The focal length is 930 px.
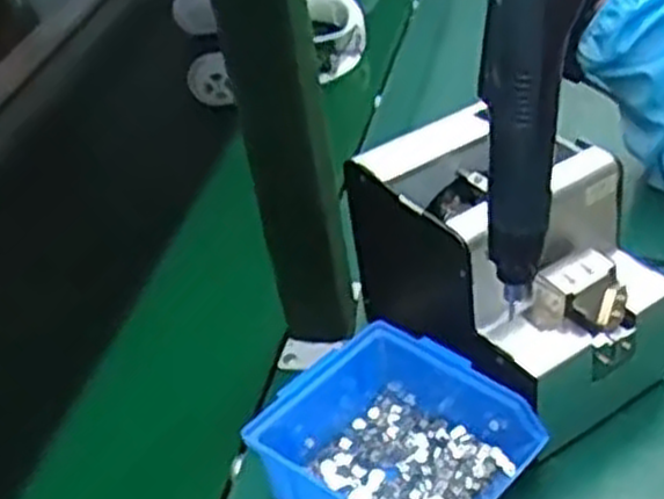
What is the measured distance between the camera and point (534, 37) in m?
0.421

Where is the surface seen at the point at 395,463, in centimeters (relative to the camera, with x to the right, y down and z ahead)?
(4.0, 13.6, 58.0)

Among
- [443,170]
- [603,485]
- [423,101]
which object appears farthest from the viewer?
[423,101]

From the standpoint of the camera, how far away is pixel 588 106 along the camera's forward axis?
0.855m

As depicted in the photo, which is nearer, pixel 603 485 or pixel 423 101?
pixel 603 485

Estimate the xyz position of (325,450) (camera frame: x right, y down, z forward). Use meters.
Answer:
(-0.005, 0.130, 0.595)

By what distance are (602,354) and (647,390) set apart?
0.304 feet

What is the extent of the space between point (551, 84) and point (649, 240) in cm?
49.3

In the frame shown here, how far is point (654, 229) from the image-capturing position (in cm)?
86.6

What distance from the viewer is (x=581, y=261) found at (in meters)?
0.573

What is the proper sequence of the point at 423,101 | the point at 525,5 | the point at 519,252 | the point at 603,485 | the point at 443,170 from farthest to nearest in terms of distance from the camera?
the point at 423,101
the point at 443,170
the point at 603,485
the point at 519,252
the point at 525,5

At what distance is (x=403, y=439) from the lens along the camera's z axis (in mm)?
596

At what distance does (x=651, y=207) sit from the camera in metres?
0.855

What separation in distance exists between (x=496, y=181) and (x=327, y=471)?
8.82 inches

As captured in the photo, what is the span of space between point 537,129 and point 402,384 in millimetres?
240

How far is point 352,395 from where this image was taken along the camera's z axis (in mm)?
629

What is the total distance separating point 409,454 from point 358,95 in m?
0.699

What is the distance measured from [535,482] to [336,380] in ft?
0.499

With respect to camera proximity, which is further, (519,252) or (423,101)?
(423,101)

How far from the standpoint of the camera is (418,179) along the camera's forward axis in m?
0.647

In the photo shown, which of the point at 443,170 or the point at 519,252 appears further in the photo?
the point at 443,170

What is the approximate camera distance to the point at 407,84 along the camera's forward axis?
3.283 feet

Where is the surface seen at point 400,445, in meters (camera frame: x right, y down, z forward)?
(0.044, 0.126, 0.593)
